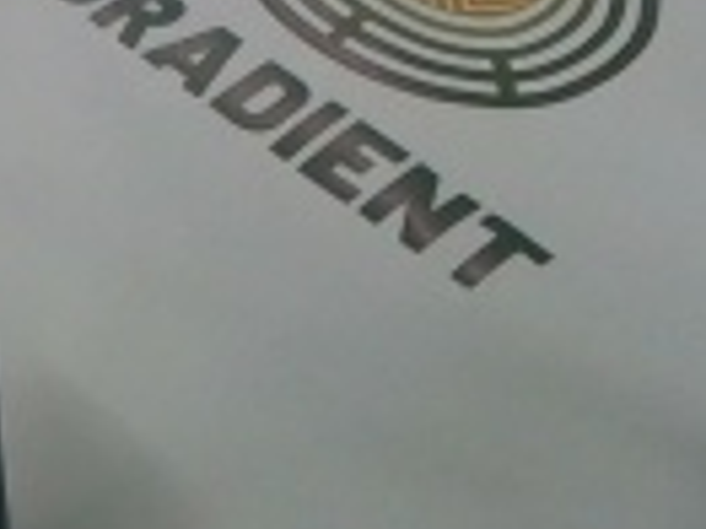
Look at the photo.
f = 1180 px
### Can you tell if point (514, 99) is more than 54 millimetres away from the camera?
Yes

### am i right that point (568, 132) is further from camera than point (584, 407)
Yes

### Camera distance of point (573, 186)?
122 millimetres

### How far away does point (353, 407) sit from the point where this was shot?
100 millimetres

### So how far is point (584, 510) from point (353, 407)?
21 millimetres

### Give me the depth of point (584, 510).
96 millimetres

